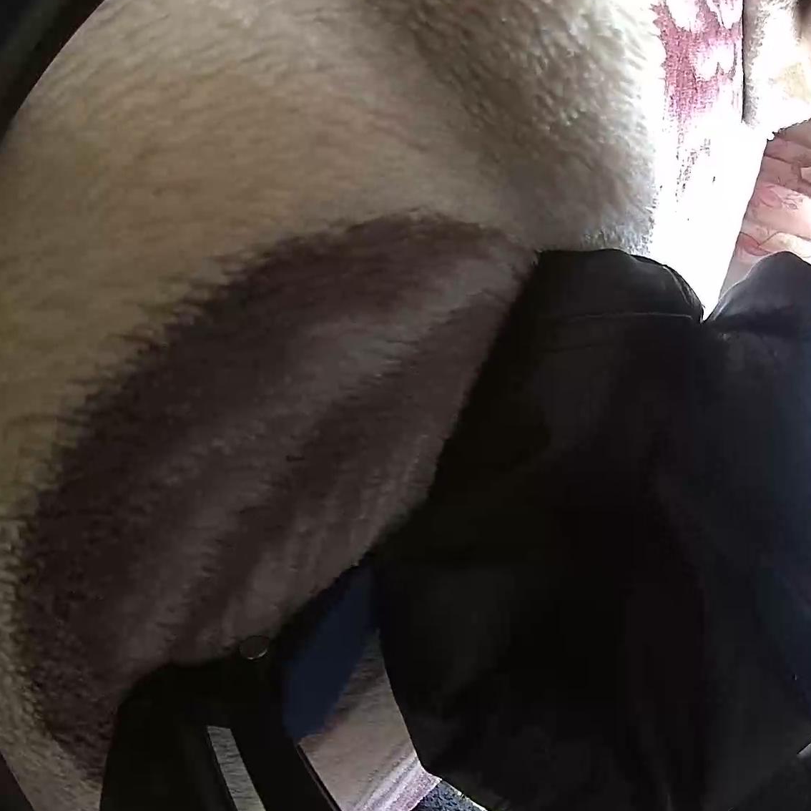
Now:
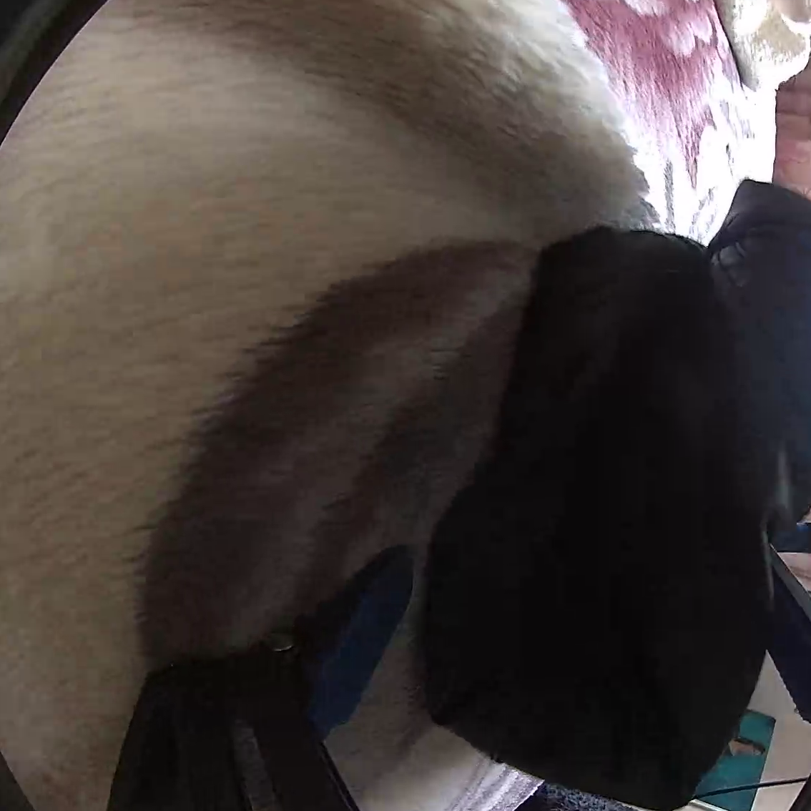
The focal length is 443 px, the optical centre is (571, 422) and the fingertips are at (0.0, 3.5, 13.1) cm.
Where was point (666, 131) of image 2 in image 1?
[667, 150]
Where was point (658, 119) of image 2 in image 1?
[663, 136]
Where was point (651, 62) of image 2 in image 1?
[673, 77]
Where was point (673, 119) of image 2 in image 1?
[676, 139]
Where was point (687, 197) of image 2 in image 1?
[669, 229]
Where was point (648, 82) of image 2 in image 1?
[665, 96]
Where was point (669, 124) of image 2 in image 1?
[672, 143]
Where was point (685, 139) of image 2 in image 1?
[681, 161]
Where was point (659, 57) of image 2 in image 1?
[682, 74]
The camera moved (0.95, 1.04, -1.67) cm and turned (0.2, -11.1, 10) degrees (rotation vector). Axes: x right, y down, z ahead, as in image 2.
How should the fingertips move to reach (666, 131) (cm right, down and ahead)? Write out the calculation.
In image 1: (667, 150)
Lens distortion: too large to triangulate
Depth by eye: about 21.2 cm
Right of the camera: about 5.5 cm
Down from the camera: about -16.8 cm
From the fingertips = (right, down, depth) - fingertips = (5.5, -16.8, 21.2) - (0.0, 3.5, 13.1) = (5.5, -20.3, 8.1) cm
Between the fingers? no
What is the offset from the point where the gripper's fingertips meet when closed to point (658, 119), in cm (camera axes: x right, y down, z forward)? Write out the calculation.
In image 1: (663, 136)
Lens distortion: too large to triangulate
Depth by eye: about 19.9 cm
Right of the camera: about 4.8 cm
Down from the camera: about -16.7 cm
From the fingertips = (right, down, depth) - fingertips = (4.8, -16.7, 19.9) - (0.0, 3.5, 13.1) = (4.8, -20.2, 6.8) cm
Between the fingers? no
